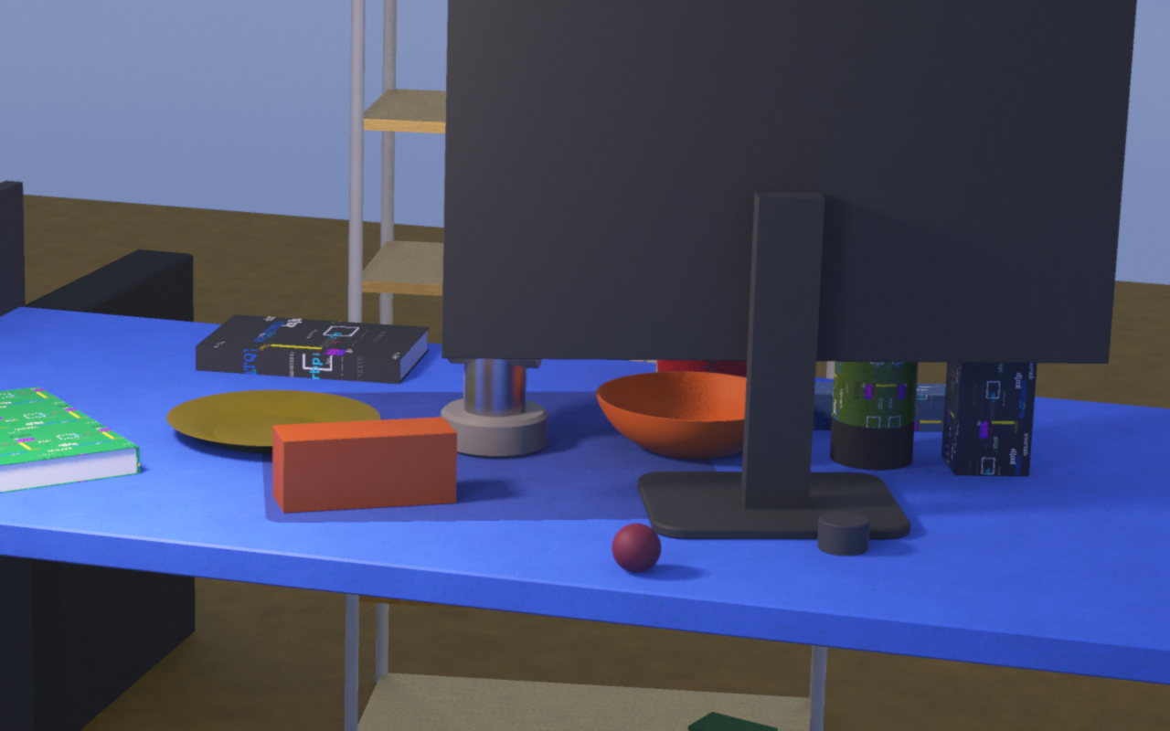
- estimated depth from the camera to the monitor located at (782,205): 2.3 m
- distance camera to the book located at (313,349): 2.8 m
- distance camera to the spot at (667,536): 2.3 m
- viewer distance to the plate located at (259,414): 2.6 m
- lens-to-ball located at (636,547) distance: 2.2 m
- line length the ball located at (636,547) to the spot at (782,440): 0.2 m
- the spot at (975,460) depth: 2.5 m
